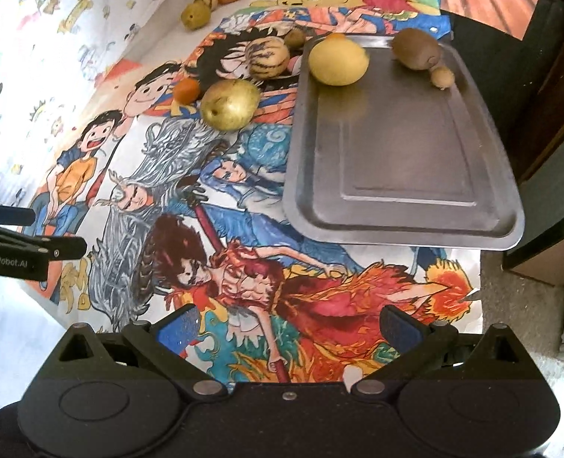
Which one is more distant from the lens: point (432, 64) or point (339, 436)?
Answer: point (432, 64)
Which one is more distant from the lens: point (495, 316) or point (289, 215)?
Answer: point (495, 316)
How far from the camera would you say point (280, 351) is?
Answer: 18.0 centimeters
i need the depth for point (320, 350)
Answer: 17.6 centimeters
